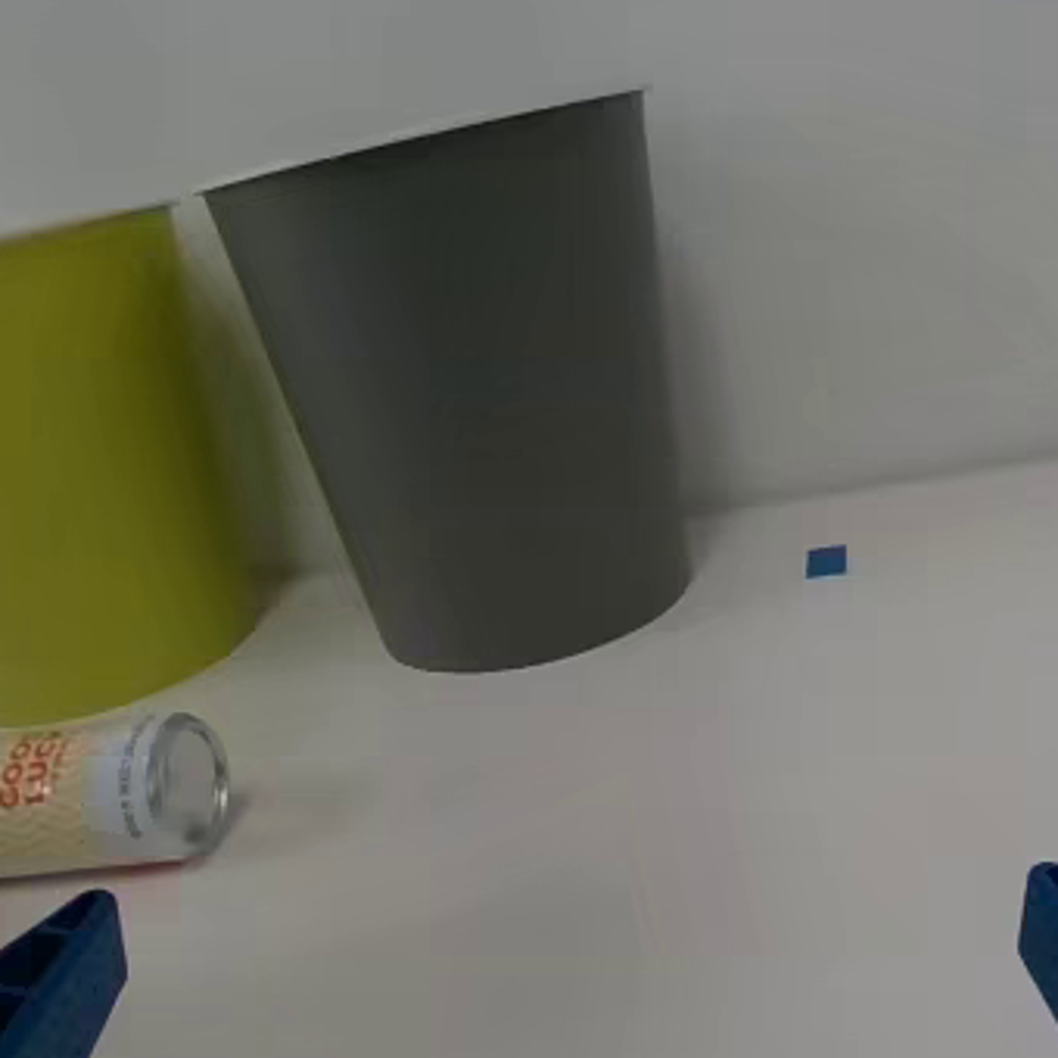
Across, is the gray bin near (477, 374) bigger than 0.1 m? yes
